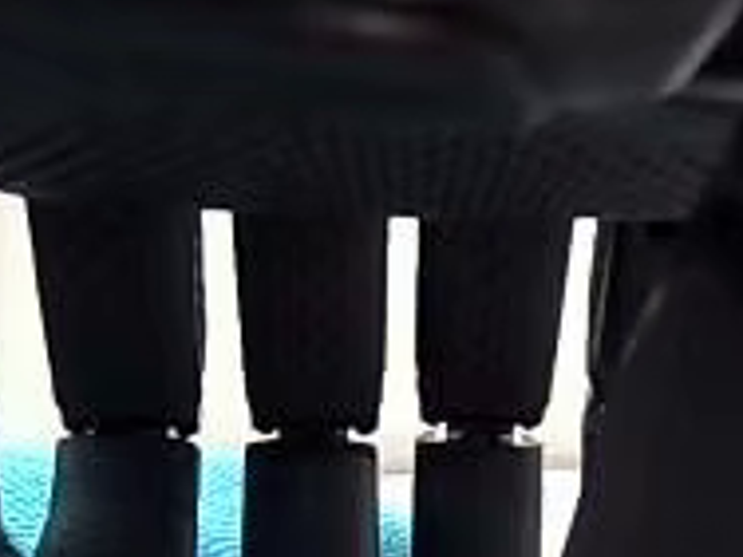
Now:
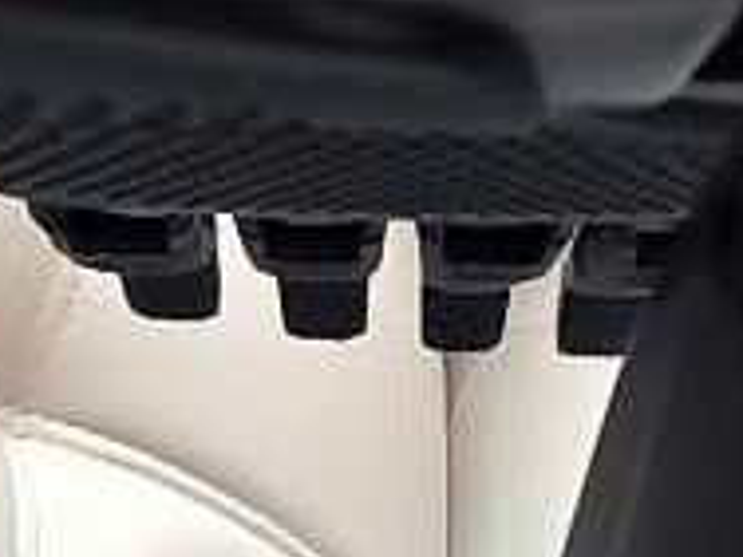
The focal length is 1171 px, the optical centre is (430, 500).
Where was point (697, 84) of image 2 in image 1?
on the gripper
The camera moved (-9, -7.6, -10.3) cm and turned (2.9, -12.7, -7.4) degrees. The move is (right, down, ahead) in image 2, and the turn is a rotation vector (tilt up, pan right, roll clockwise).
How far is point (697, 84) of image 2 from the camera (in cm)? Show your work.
In image 1: it moves with the camera, so can't triangulate
Depth by eye ~ 5.3 cm
